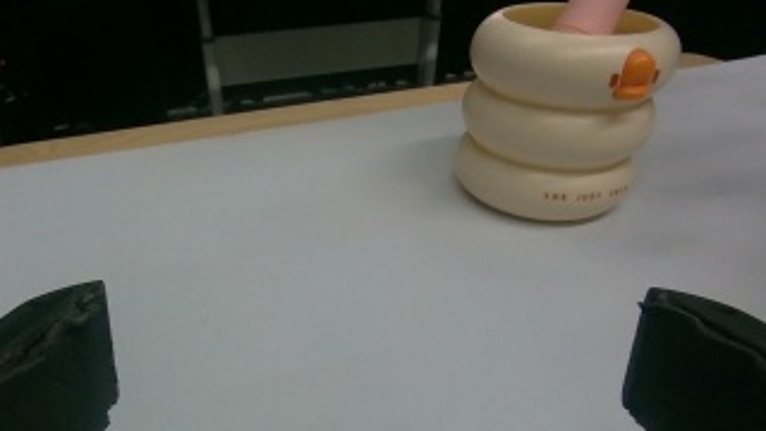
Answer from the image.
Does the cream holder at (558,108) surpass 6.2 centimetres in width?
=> yes
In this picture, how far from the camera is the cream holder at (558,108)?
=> I'd estimate 256 millimetres.
